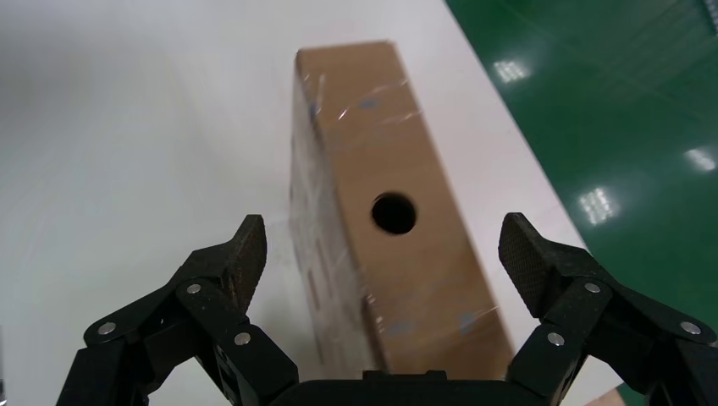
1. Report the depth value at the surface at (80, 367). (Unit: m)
0.075 m
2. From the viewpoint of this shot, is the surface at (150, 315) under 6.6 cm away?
No
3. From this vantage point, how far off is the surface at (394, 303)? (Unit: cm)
13.1 cm
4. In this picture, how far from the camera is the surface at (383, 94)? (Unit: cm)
16.3 cm
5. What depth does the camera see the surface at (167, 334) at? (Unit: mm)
93 mm
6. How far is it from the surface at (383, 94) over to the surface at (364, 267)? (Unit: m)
0.078 m
